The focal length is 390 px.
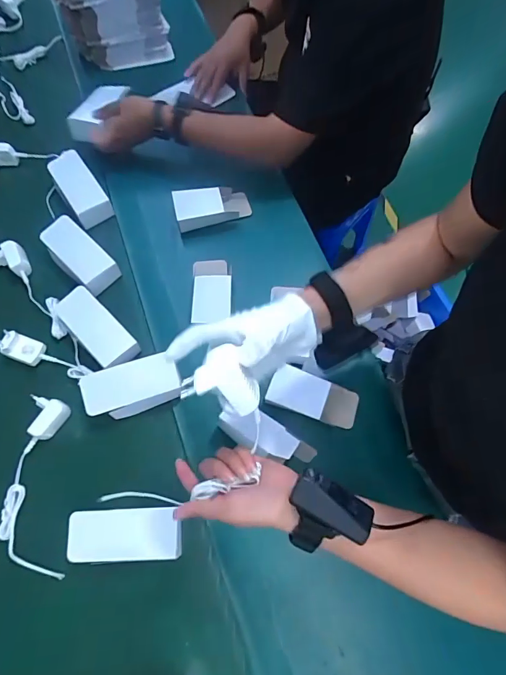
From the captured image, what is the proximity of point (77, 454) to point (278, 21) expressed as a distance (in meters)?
1.01

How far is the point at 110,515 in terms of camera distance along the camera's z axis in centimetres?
53.6

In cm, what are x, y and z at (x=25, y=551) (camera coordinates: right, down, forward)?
(-31.0, 29.2, 53.5)

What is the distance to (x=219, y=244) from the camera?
2.768ft

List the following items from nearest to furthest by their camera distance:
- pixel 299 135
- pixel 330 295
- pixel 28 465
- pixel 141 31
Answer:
pixel 330 295 → pixel 28 465 → pixel 299 135 → pixel 141 31

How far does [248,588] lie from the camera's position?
0.55 meters

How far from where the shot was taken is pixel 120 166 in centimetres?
79.1

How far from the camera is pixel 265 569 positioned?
1.833 feet

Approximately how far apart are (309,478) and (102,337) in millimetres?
438

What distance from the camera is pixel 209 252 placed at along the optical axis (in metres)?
0.85

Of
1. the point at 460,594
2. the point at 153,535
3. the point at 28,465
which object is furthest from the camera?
the point at 28,465

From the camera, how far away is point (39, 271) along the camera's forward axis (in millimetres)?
744

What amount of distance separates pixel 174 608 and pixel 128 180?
79.0 centimetres

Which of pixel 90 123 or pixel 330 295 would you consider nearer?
pixel 330 295

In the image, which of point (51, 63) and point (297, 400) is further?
point (51, 63)

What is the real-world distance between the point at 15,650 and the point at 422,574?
62.7cm

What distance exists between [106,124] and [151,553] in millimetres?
734

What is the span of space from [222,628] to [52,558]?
0.30 metres

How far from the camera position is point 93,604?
0.66 m

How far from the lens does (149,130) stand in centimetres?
74.5

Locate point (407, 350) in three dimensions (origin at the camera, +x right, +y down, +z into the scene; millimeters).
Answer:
(230, 19, 583)

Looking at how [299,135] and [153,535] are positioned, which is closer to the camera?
[153,535]

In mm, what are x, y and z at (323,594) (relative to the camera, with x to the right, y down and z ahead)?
(99, 359, 546)
